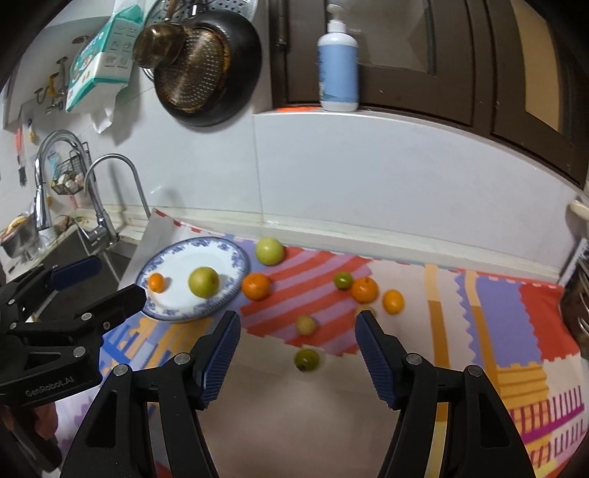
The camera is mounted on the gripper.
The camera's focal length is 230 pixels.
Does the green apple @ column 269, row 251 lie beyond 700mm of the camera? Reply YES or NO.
NO
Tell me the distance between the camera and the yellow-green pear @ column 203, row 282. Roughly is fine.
It's 305mm away.
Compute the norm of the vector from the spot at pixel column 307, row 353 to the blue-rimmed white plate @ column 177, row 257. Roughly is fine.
Around 323mm.
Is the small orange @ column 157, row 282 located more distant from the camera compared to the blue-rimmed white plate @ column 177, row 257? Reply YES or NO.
NO
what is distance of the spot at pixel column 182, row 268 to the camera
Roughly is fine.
It's roughly 384mm from the lens.
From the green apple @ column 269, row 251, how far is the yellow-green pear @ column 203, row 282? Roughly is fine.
My estimate is 121mm.
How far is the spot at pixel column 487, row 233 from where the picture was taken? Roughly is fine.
Approximately 296mm.
